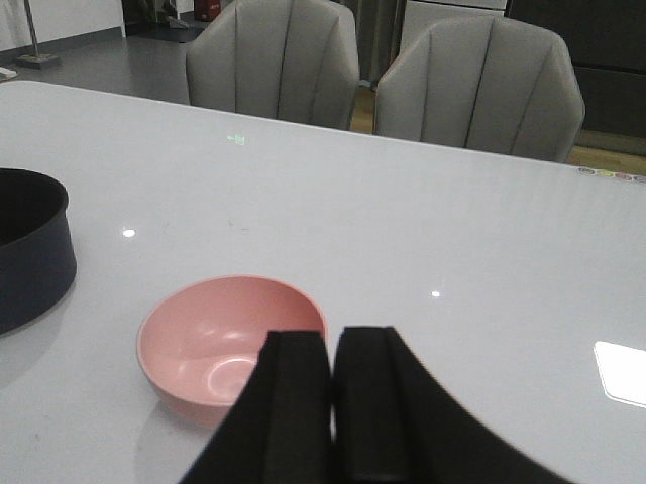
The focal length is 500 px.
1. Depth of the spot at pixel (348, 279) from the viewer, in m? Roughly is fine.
0.53 meters.
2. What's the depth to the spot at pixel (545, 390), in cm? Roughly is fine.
42 centimeters.
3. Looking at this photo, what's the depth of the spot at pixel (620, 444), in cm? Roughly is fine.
38 centimeters.
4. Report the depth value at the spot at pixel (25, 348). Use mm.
416 millimeters.
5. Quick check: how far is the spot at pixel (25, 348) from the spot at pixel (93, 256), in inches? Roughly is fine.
5 inches.
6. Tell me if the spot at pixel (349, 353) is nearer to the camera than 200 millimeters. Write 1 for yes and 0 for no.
1
